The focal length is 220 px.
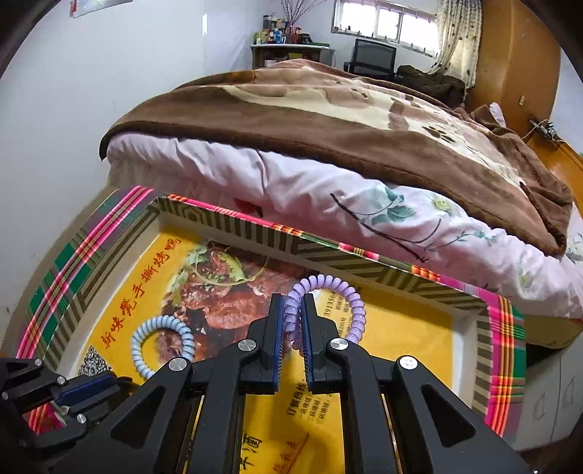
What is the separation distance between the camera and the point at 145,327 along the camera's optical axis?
0.443 ft

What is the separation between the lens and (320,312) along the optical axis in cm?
16.1

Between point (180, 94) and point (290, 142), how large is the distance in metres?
0.421

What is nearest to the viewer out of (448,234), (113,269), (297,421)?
(297,421)

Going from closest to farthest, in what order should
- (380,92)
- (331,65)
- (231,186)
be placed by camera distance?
1. (231,186)
2. (380,92)
3. (331,65)

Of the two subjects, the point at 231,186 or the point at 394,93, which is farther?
the point at 394,93

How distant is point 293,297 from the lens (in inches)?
4.94

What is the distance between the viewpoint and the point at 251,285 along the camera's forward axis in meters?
0.174

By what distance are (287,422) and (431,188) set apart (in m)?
0.428

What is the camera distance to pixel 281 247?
0.588 feet

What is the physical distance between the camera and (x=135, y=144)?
0.409m

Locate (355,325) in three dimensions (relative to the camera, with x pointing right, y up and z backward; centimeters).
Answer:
(3.7, -4.5, -11.8)

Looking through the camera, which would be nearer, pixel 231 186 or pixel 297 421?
pixel 297 421

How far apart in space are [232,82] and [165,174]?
477mm

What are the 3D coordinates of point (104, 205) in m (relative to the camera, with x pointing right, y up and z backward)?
(-0.268, 0.057, -0.238)

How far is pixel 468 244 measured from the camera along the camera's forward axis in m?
0.288

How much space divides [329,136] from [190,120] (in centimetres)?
33.3

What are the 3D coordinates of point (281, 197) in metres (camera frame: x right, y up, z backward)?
(-0.013, 0.079, -0.369)

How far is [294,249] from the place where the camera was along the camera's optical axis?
0.176 m

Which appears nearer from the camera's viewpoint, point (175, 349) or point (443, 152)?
point (175, 349)

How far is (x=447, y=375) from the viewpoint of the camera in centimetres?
12.4

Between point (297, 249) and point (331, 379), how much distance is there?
117 millimetres

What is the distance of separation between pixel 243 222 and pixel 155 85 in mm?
1497
